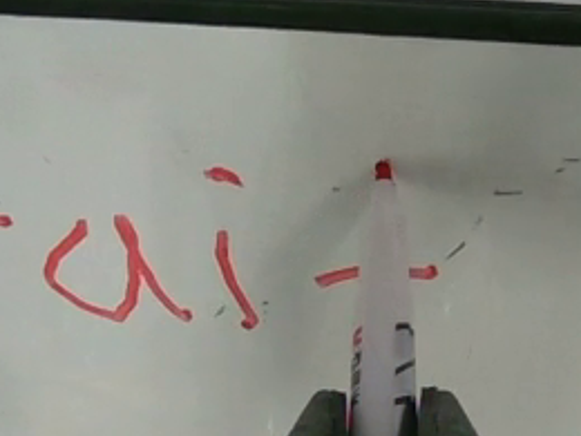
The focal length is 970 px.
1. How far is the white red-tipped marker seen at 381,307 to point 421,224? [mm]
52
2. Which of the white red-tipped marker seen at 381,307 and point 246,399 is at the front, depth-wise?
white red-tipped marker seen at 381,307
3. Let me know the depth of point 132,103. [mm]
193
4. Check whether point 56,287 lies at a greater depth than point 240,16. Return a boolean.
True
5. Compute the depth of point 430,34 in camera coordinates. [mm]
169
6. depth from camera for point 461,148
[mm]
180
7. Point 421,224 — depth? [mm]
192
